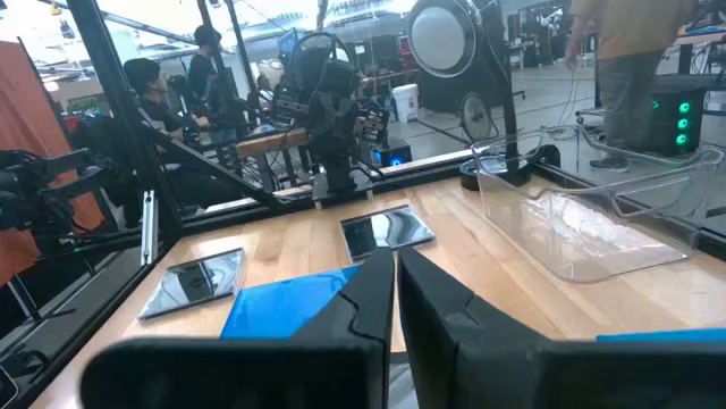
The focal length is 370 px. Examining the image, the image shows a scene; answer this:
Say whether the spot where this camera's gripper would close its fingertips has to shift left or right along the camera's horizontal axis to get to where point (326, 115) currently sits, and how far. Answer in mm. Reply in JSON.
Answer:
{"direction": "left", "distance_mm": 66}

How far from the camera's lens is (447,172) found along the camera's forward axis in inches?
30.79

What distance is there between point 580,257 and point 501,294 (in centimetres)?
10.0

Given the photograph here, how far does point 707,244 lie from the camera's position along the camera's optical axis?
0.388m

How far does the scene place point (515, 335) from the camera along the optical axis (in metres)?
0.058

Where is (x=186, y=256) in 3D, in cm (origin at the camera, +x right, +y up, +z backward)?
(-31.3, -9.3, -66.2)

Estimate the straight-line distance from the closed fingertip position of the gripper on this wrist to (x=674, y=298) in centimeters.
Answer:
36.0

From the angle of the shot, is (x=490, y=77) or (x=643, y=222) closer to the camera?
(x=643, y=222)

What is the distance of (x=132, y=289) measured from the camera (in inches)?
22.91

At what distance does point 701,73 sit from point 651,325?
4.026 meters

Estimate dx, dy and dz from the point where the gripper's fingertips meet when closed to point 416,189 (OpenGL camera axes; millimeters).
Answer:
(101, 49, -635)

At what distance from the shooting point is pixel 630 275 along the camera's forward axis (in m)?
0.373

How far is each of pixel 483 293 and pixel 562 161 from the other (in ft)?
1.360

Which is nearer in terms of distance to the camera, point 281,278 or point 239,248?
point 281,278

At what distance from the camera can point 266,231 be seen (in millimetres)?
696

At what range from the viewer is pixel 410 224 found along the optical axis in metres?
0.589

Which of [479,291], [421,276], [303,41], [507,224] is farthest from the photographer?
[303,41]

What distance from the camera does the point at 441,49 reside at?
1.915ft

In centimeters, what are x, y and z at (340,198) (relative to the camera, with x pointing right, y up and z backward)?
(-4.1, 1.2, -75.2)

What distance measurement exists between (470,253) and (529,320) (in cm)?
14.0

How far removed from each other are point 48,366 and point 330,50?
1.864ft

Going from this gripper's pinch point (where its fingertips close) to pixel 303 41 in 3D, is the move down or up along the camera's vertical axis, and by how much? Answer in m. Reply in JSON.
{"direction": "up", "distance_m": 0.286}

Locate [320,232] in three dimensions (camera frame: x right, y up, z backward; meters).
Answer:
(-0.070, -0.048, -0.637)

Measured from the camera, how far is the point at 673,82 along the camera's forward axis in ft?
10.460

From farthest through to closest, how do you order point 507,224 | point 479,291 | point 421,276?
1. point 507,224
2. point 479,291
3. point 421,276

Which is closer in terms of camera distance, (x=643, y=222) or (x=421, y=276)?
(x=421, y=276)

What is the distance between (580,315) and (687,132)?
3.881m
